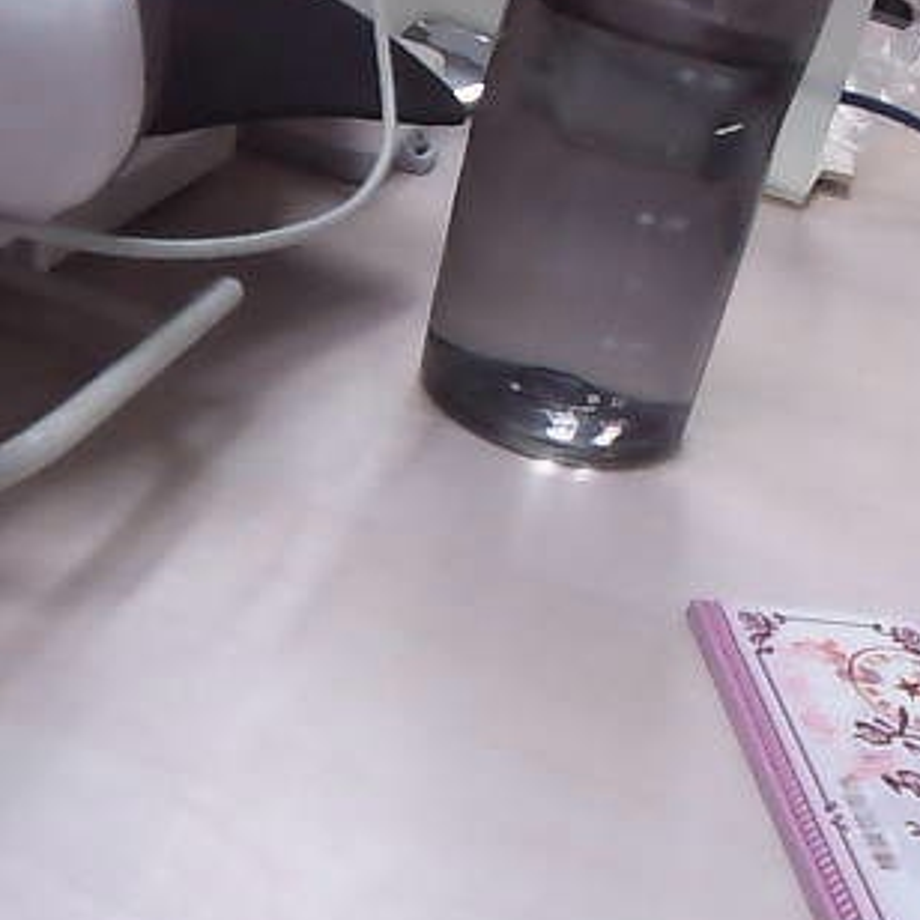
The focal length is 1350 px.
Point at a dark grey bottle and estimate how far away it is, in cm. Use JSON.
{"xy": [628, 183], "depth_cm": 29.2}
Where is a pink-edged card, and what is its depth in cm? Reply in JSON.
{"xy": [897, 840], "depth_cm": 23.8}
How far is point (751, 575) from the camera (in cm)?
30.5
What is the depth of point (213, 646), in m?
0.24
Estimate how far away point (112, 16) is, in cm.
19.7
